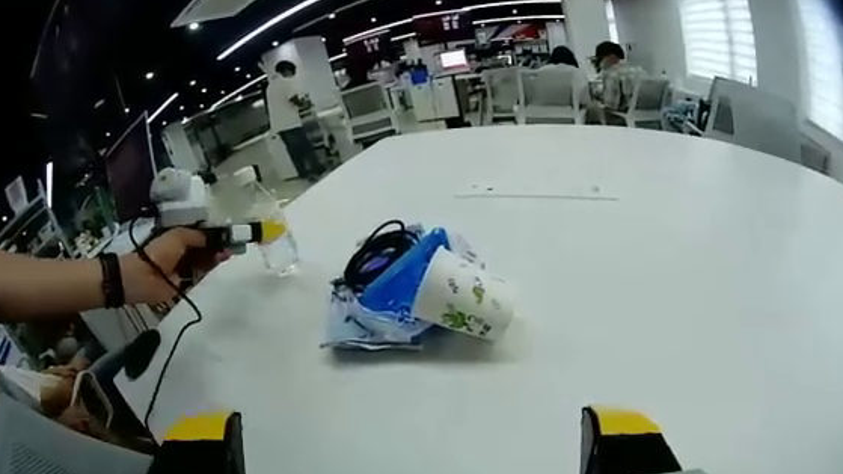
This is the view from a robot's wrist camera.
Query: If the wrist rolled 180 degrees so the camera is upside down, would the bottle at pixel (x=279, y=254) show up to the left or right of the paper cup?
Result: Right
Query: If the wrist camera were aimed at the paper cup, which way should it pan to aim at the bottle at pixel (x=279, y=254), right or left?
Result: Left
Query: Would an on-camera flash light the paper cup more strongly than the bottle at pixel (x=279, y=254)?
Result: Yes
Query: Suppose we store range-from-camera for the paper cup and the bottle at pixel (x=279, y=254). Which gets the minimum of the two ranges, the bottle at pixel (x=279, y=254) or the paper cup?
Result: The paper cup
